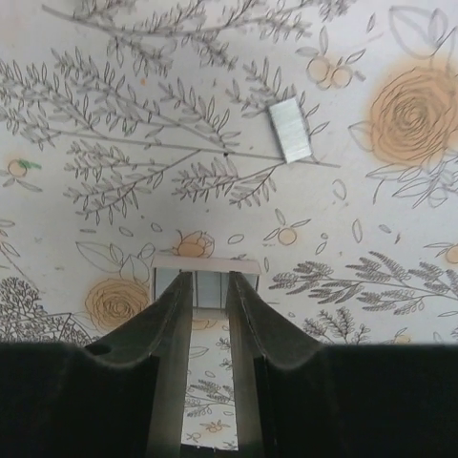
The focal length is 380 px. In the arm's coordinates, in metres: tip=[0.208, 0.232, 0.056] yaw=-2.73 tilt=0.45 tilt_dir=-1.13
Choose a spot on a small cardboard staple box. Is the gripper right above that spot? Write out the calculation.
Small cardboard staple box: at (210, 271)
Spot straight below the gripper: (212, 237)
Offset right in the picture ≈ -0.002 m
Offset up in the picture ≈ -0.021 m
Picture right, in the arm's axes = (cos(yaw), sin(yaw)) = (cos(-2.73), sin(-2.73)) = (-0.916, -0.400)
Picture up, in the arm's axes = (-sin(yaw), cos(yaw)) = (0.400, -0.916)
Move = offset right × picture right + offset up × picture up = -0.002 × (-0.916, -0.400) + (-0.021) × (0.400, -0.916) = (-0.007, 0.020) m
New position = tip + move = (0.208, 0.232) + (-0.007, 0.020) = (0.201, 0.252) m
Distance to move = √((-0.007)² + 0.020²) = 0.021 m
Lined up (within 0.02 m)? 0.021 ≥ 0.02, so no
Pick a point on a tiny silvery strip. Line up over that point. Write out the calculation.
Tiny silvery strip: at (286, 116)
Spot straight below the gripper: (212, 237)
Offset right in the picture ≈ 0.032 m
Offset up in the picture ≈ 0.058 m
Picture right, in the arm's axes = (cos(yaw), sin(yaw)) = (cos(-2.73), sin(-2.73)) = (-0.916, -0.400)
Picture up, in the arm's axes = (-sin(yaw), cos(yaw)) = (0.400, -0.916)
Move = offset right × picture right + offset up × picture up = 0.032 × (-0.916, -0.400) + 0.058 × (0.400, -0.916) = (-0.006, -0.066) m
New position = tip + move = (0.208, 0.232) + (-0.006, -0.066) = (0.202, 0.166) m
Distance to move = √((-0.006)² + (-0.066)²) = 0.066 m
Lined up to begin with (within 0.02 m)? 0.066 ≥ 0.02, so no
